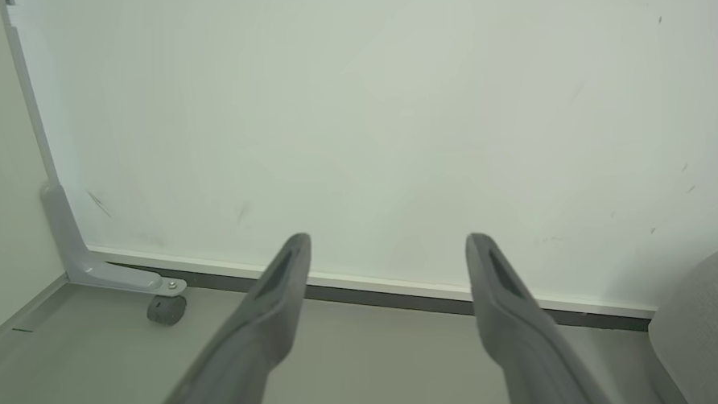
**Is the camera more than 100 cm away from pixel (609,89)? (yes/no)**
no

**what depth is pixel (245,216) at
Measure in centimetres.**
72.5 cm, roughly.

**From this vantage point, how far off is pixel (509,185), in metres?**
Looks like 0.655 m.

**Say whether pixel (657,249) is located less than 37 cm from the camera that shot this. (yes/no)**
no

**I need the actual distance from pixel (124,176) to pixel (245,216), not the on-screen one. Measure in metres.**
Approximately 0.214 m.

